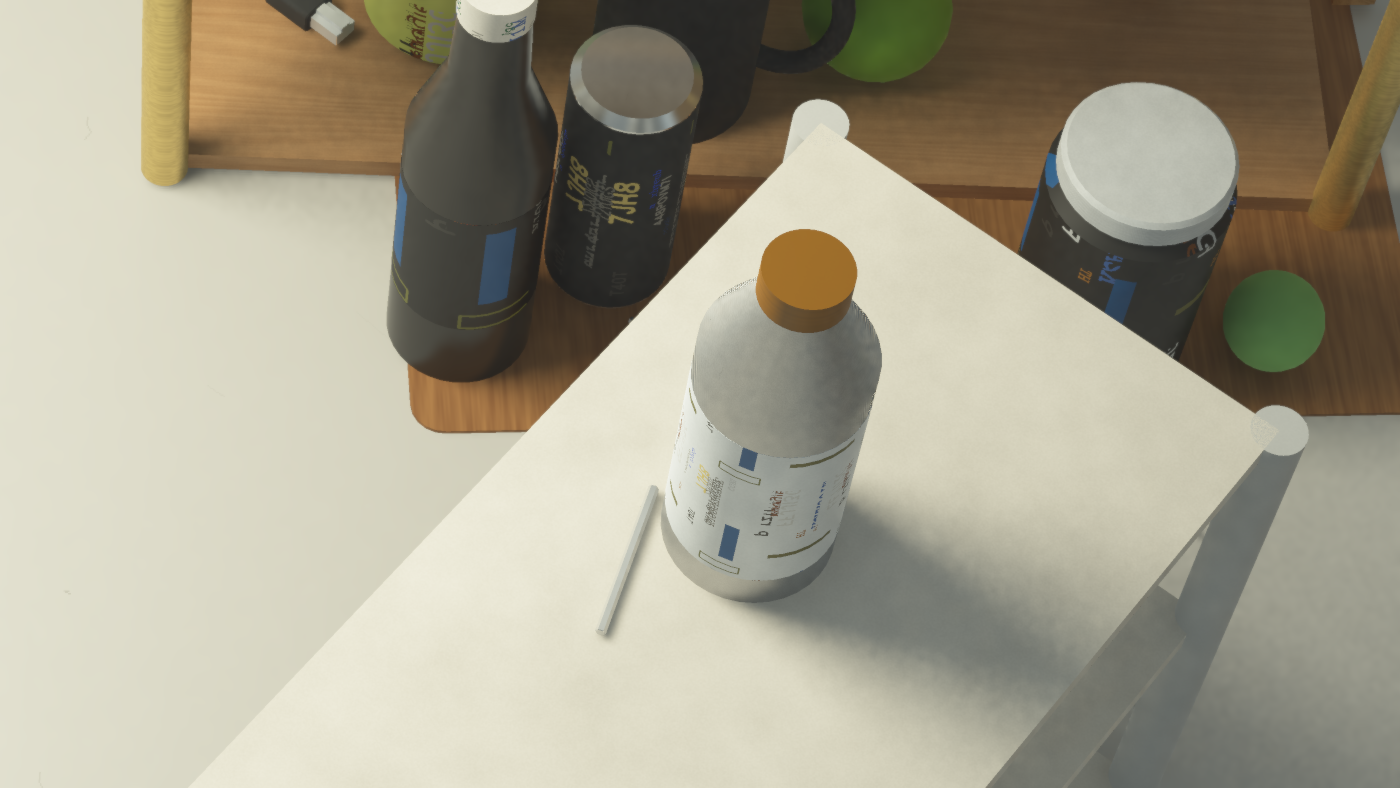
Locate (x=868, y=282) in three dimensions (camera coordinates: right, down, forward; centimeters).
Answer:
(5.9, -3.9, 155.4)

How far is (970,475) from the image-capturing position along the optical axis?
4.974ft

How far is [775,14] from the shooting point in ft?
6.36

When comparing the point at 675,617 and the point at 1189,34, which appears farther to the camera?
the point at 1189,34

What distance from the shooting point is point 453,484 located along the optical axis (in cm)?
180.8

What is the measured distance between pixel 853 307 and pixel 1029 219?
0.43 meters

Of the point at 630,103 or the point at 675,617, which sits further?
the point at 630,103

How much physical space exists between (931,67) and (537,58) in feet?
0.56

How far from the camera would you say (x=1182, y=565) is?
5.990ft

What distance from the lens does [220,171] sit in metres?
1.88

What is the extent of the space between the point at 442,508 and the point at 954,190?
273mm

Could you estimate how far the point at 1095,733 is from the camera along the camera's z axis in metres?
1.62

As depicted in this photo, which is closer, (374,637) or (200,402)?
(374,637)

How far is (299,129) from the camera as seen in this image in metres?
1.88

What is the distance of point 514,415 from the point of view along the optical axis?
182.6cm

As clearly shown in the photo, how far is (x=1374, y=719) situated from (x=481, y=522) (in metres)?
0.47

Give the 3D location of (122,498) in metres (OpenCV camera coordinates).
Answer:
(-0.232, 0.042, 1.787)
